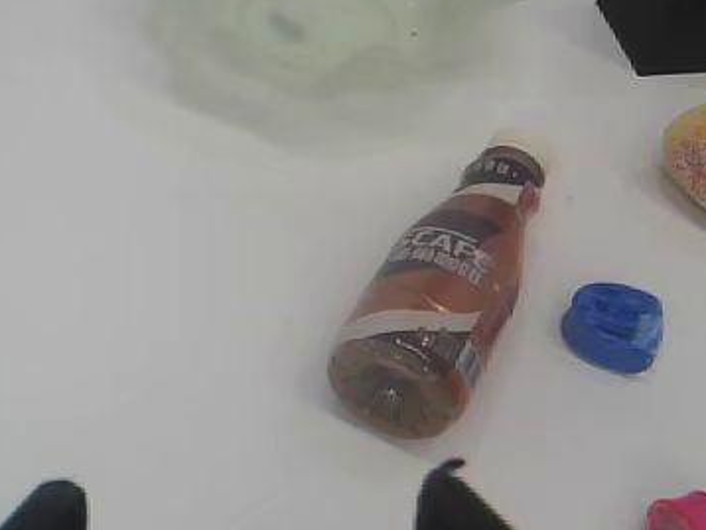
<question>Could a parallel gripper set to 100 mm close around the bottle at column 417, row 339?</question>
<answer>Yes.</answer>
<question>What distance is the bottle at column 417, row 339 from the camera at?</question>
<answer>365 mm.</answer>
